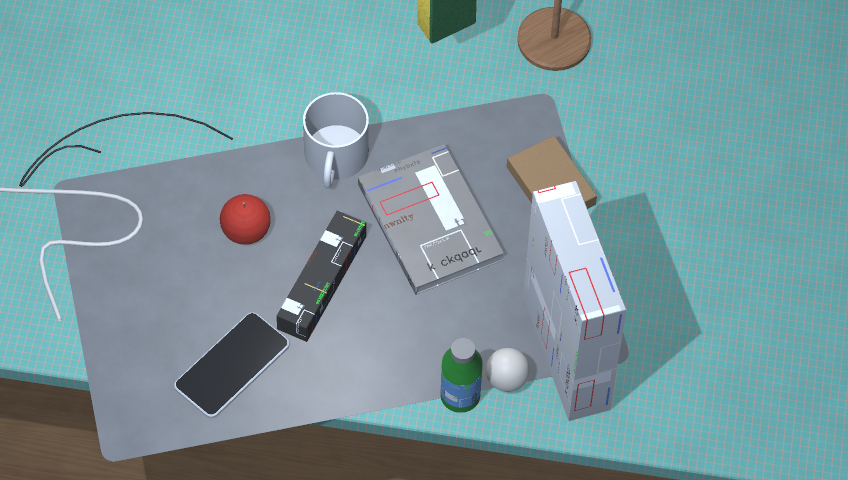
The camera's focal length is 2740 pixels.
the ball @ [507, 369] → the book @ [430, 219] length	26cm
the spot at pixel [478, 457]-the spot at pixel [331, 145] closer to camera	the spot at pixel [331, 145]
the book @ [430, 219] depth (from camera)	365cm
